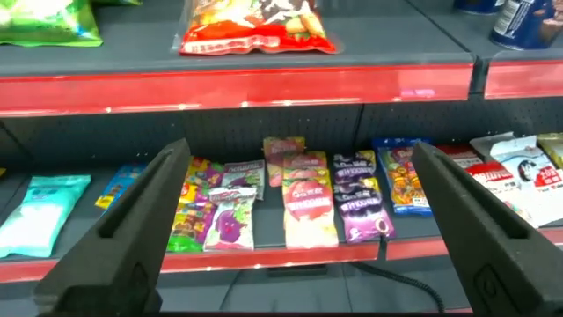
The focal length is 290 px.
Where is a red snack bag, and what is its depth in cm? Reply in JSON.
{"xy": [235, 25], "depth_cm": 32.3}
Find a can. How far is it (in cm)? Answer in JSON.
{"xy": [526, 29], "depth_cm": 32.9}
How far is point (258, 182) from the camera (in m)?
0.716
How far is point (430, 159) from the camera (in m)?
0.112
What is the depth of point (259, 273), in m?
0.957
